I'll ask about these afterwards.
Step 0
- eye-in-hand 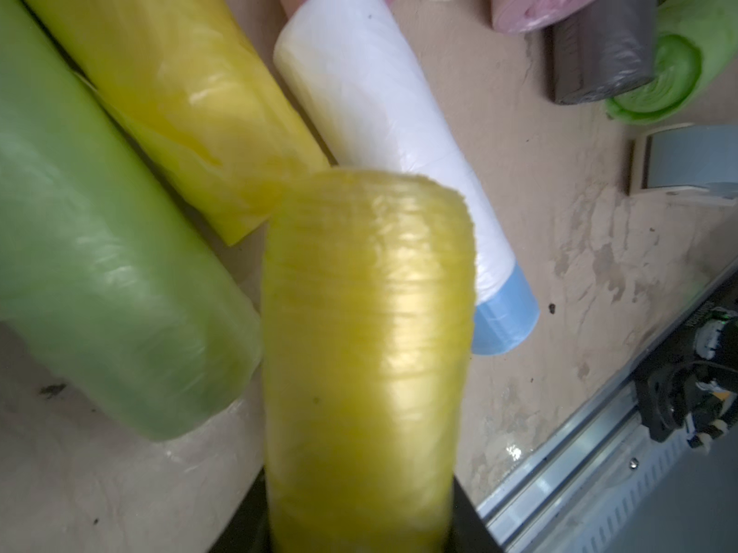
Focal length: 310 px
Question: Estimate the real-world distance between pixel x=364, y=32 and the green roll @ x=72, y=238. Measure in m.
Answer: around 0.100 meters

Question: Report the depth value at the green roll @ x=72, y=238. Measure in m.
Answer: around 0.065 meters

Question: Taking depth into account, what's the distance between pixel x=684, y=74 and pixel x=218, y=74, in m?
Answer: around 0.240 meters

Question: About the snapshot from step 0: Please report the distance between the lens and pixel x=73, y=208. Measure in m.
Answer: around 0.065 meters

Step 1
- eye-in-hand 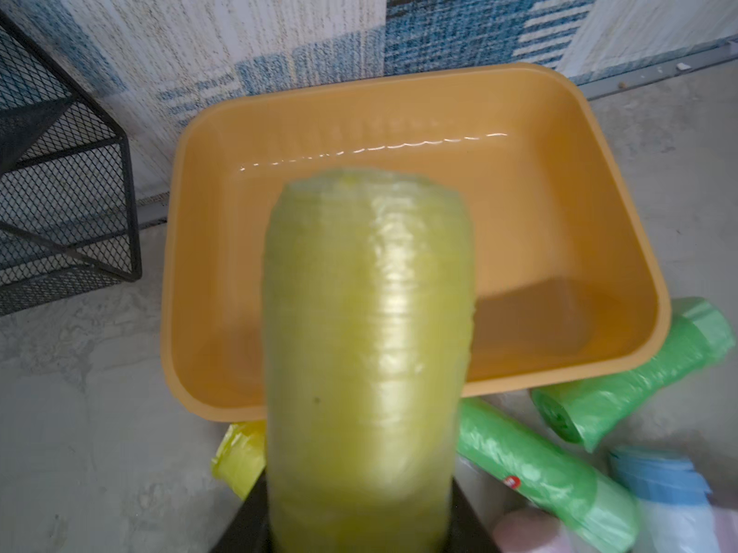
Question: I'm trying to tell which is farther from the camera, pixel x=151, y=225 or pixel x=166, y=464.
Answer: pixel x=151, y=225

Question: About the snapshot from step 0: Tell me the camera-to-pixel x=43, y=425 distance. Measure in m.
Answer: around 0.103 meters

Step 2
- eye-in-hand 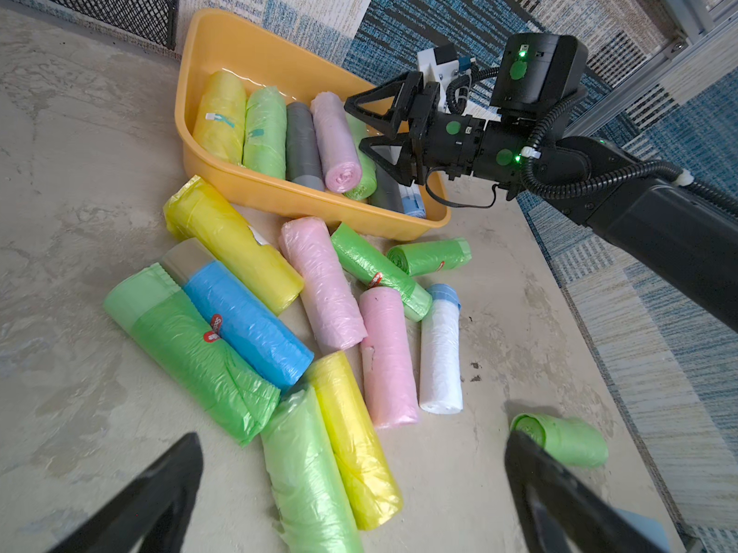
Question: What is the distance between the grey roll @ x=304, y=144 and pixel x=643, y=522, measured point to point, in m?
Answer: around 0.581 meters

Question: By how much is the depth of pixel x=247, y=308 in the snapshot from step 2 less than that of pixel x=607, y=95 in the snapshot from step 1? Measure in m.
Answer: 0.097 meters

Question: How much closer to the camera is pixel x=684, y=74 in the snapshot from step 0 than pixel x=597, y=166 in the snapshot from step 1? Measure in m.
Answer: 0.080 meters

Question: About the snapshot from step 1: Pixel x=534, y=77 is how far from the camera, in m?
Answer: around 0.272 meters

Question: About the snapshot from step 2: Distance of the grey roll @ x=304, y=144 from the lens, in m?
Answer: around 0.360 meters

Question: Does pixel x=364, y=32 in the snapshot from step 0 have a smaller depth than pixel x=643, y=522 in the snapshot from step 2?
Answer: yes

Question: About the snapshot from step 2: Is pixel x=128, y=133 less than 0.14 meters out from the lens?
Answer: no

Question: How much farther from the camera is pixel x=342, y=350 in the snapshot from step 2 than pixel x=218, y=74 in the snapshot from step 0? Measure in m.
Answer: 0.215 meters

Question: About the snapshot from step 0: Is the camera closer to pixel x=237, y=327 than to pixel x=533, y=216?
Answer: yes

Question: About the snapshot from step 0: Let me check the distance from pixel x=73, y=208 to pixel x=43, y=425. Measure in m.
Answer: around 0.088 meters

